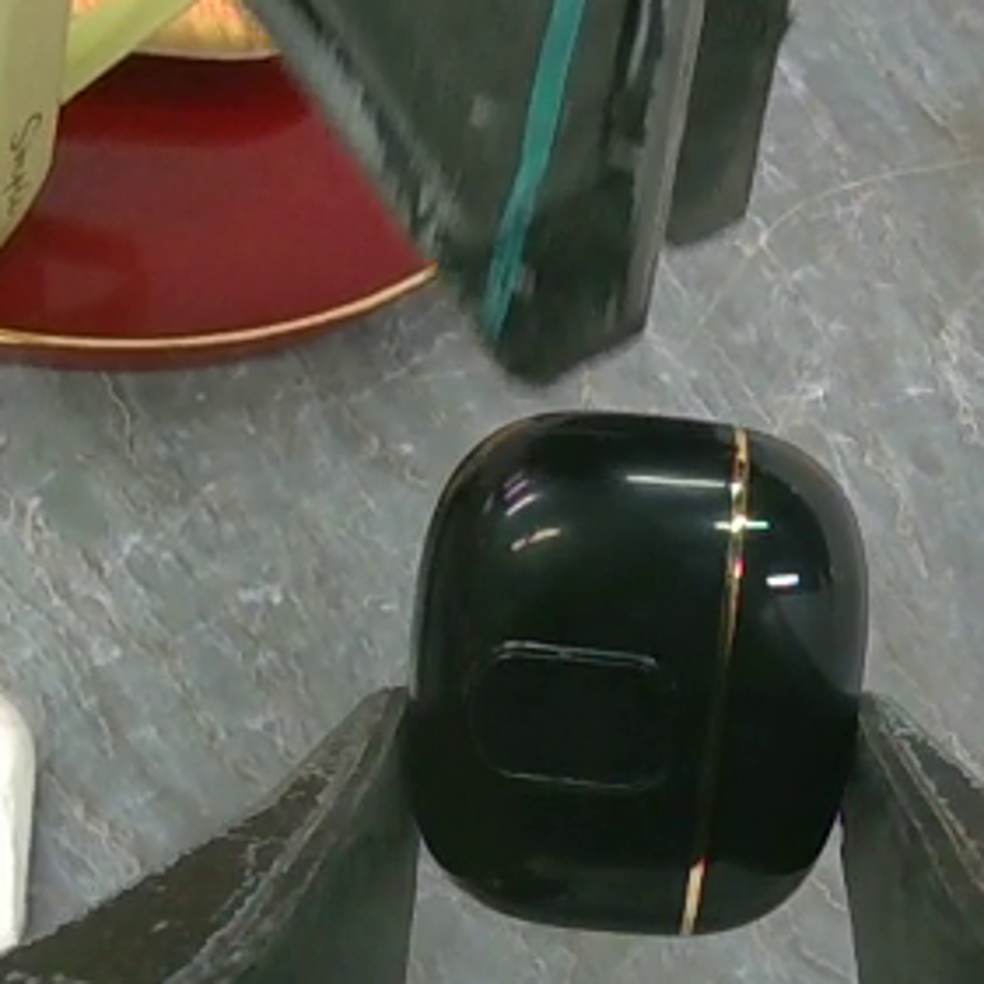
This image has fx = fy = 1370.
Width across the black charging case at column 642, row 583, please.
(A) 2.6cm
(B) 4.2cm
(B)
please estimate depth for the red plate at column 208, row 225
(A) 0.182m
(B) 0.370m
(B)
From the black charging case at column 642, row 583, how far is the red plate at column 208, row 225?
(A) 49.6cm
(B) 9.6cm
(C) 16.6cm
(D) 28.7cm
(D)
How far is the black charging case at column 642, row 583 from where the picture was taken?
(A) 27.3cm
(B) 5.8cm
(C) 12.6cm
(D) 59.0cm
(C)
